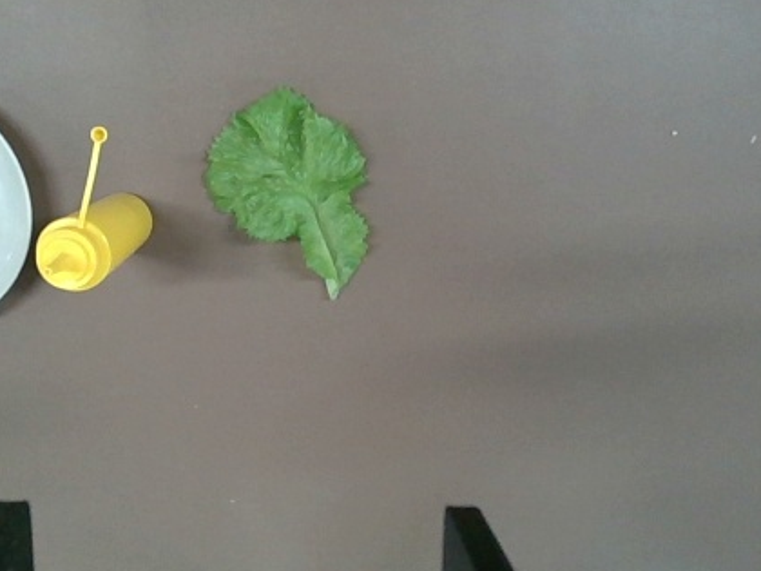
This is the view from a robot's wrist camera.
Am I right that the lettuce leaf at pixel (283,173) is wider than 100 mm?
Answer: Yes
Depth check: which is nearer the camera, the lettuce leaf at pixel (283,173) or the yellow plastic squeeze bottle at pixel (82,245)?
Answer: The yellow plastic squeeze bottle
